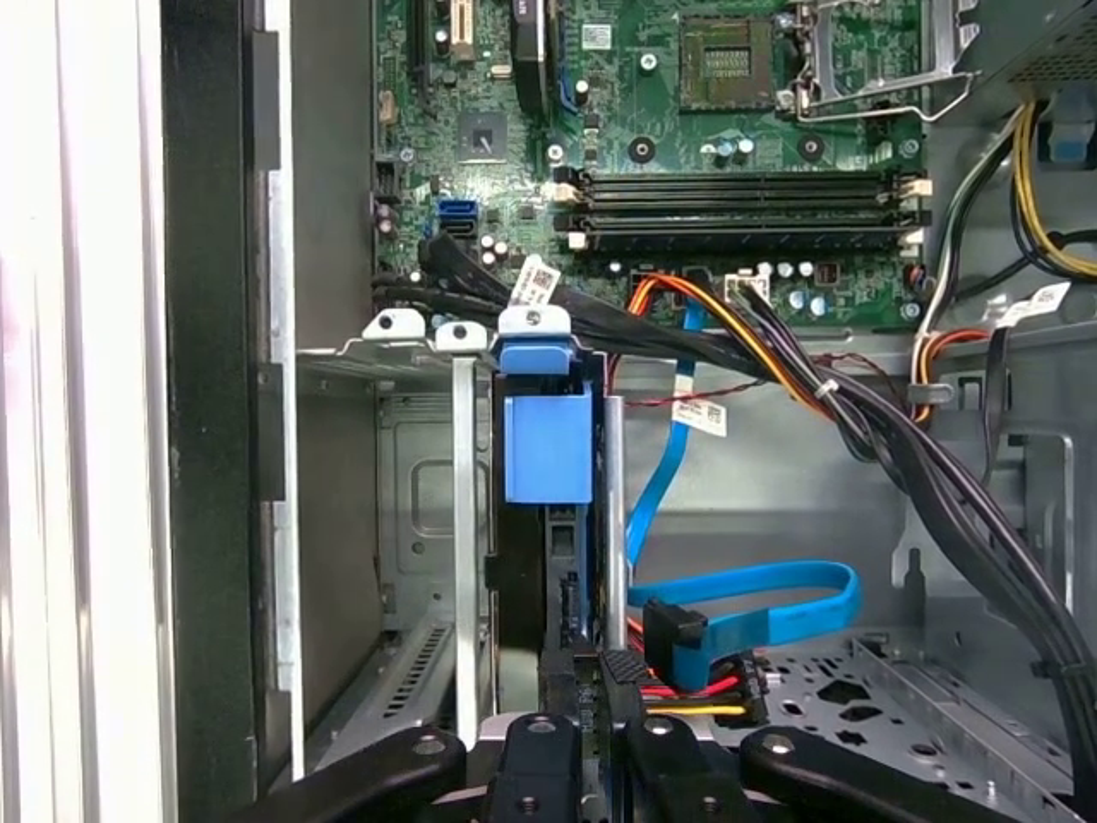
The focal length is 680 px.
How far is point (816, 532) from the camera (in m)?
0.32
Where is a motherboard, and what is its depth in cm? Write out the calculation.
Location: (611, 138)
Endpoints: (376, 165), (921, 165)
Apparent span = 921 - 376 = 545 px
Physical span ≈ 24.3 cm
Depth = focal length * physical span / apparent span = 680 * 24.3 / 545 = 30.3 cm
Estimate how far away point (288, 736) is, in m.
0.16
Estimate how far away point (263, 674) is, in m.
0.16
